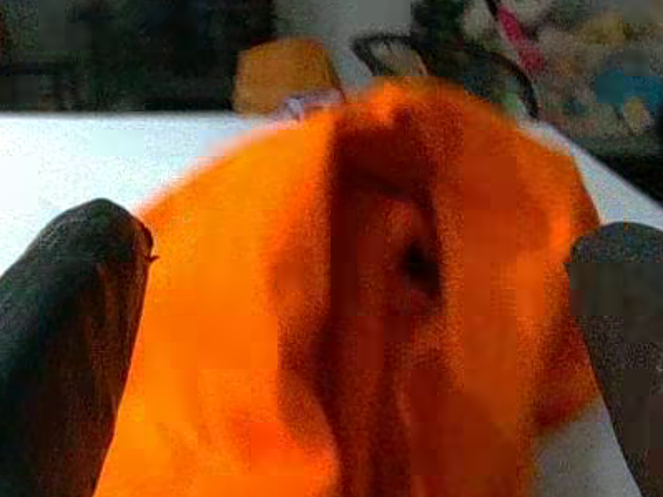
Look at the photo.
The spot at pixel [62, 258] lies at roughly 3.0 inches from the camera.
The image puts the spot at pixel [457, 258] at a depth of 6.9 inches.
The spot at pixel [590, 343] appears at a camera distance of 3.9 inches.
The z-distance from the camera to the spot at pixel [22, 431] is 2.4 inches.
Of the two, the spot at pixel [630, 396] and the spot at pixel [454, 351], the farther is the spot at pixel [454, 351].
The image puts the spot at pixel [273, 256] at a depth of 6.2 inches.
